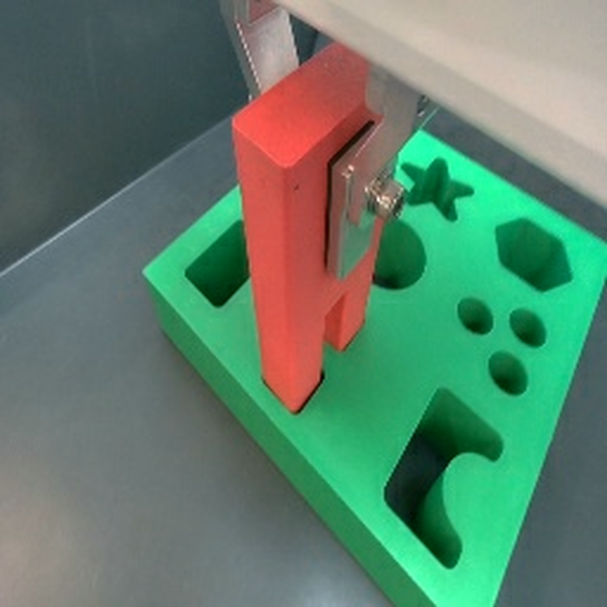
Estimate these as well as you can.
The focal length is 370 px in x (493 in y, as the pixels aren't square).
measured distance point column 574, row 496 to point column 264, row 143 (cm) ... 24.6
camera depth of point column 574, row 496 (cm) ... 22.3
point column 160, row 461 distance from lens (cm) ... 22.7
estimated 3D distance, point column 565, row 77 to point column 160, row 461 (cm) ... 23.4
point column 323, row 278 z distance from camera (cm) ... 15.2
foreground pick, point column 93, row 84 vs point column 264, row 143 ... point column 264, row 143
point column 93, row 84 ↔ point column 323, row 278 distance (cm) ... 26.2
